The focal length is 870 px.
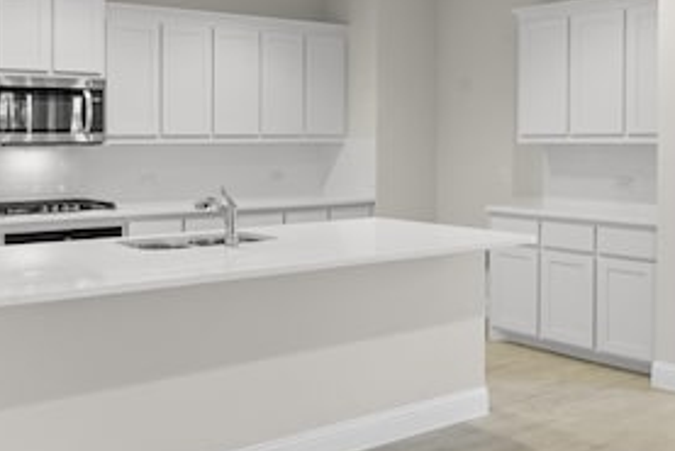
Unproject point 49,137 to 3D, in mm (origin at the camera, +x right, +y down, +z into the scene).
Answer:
(-1788, -541, 5244)

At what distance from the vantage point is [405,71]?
275 inches

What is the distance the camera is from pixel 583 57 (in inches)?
228

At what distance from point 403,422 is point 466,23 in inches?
150

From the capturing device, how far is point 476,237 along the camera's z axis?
4064 mm

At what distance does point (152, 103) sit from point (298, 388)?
9.29 feet

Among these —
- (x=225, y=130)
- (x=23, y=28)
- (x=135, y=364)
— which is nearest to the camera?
(x=135, y=364)

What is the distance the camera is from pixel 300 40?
6665 millimetres

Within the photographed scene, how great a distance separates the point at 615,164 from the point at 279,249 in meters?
3.31

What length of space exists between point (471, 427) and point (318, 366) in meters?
0.96

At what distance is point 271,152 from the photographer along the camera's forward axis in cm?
701

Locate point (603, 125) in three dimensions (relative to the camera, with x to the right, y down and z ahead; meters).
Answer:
(1.65, -0.65, 5.75)

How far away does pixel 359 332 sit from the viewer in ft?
13.1

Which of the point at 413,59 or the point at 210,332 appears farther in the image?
the point at 413,59

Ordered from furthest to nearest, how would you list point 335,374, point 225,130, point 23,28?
point 225,130 > point 23,28 > point 335,374

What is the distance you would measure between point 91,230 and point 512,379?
8.60ft

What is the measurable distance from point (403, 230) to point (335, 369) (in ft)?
2.59

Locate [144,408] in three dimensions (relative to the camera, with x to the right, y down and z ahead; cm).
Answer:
(-72, 68, 327)

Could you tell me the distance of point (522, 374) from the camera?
5419 millimetres

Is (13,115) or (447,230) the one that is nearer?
(447,230)

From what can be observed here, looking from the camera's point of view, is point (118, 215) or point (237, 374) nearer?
point (237, 374)

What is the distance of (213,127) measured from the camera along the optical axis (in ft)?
20.4

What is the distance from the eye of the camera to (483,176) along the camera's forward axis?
6.91 metres
